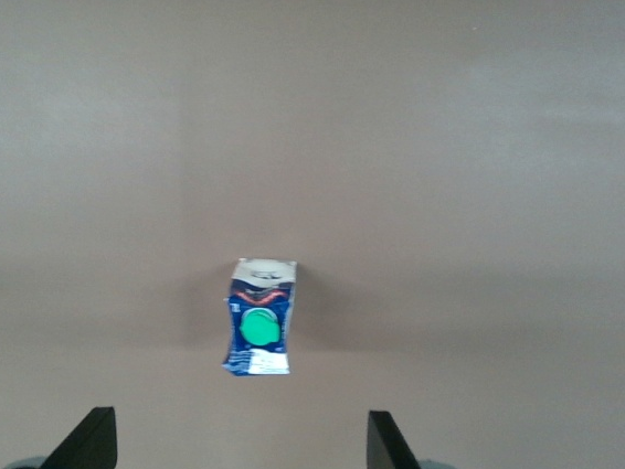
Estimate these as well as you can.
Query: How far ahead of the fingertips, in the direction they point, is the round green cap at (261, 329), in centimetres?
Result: 24.9 centimetres.
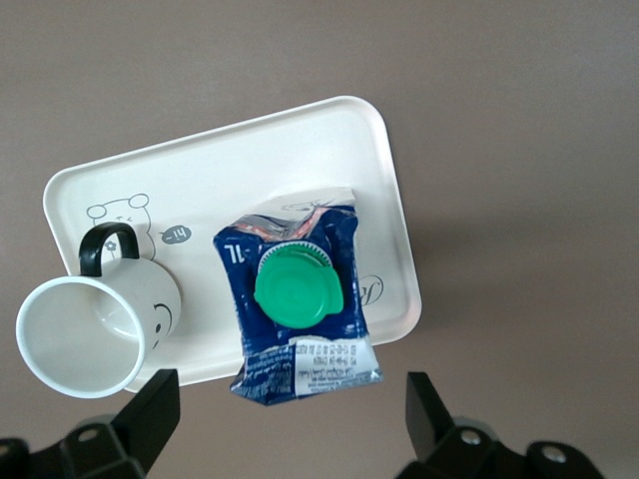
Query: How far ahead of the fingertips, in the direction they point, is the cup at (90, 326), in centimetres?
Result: 18.3 centimetres.
